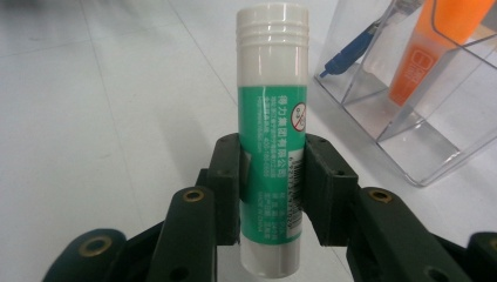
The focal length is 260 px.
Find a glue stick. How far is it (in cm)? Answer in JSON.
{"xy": [271, 22], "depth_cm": 7.4}
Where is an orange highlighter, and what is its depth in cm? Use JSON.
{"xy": [456, 15], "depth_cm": 12.5}
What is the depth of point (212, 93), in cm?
21.4
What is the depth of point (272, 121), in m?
0.078
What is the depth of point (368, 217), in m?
0.061
